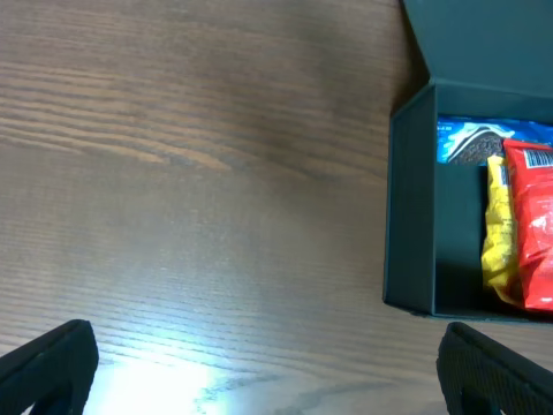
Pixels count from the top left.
Compute the distance between the fingertips and the yellow snack packet located at (498,253). -> About 310 millimetres
